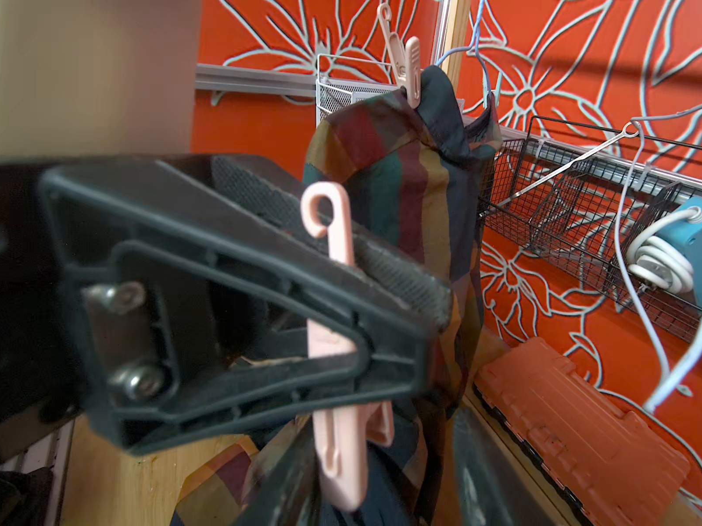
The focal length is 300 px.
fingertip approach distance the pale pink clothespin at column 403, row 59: 9.3 inches
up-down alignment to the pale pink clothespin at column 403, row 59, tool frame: up by 4.6 inches
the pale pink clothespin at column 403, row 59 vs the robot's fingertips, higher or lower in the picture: higher
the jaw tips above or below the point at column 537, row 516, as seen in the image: above
